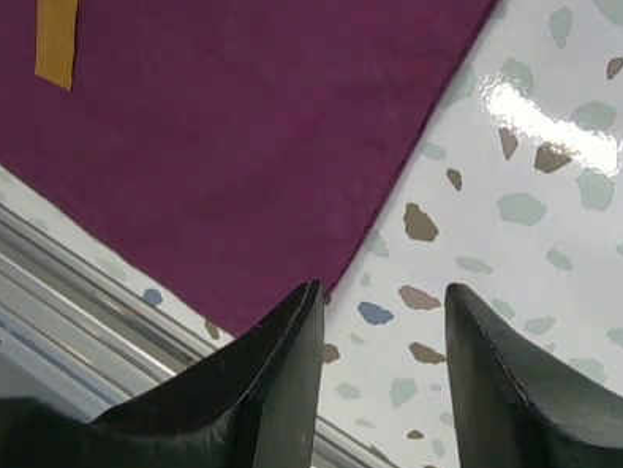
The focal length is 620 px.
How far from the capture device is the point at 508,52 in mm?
226

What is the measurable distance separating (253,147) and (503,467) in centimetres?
24.0

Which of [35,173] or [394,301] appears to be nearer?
[394,301]

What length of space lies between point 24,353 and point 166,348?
13.1 centimetres

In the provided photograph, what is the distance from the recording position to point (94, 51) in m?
0.323

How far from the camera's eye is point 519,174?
0.797ft

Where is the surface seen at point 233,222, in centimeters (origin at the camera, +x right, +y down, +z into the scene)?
(-3.9, -0.6, 32.2)

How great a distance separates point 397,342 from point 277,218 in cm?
8.5

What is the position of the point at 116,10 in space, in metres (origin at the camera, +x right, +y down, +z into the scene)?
(-0.092, -0.107, 0.306)

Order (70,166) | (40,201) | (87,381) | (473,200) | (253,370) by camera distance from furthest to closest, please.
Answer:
(87,381) → (40,201) → (70,166) → (473,200) → (253,370)

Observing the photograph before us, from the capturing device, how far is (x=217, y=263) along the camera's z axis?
1.109 ft

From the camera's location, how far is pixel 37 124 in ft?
1.198

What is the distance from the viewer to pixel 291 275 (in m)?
0.315

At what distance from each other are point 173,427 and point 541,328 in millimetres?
229

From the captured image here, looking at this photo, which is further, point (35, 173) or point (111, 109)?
point (35, 173)

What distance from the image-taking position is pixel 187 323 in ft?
1.238

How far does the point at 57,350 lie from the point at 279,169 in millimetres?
249

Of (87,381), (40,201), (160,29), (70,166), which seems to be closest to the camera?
(160,29)

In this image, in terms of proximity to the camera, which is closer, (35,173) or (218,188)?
(218,188)

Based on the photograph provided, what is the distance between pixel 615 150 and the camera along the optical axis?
220 millimetres

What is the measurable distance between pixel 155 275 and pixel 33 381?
0.604ft

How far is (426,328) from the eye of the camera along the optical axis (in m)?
0.296

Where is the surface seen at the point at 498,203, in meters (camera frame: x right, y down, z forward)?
(0.078, -0.013, 0.252)
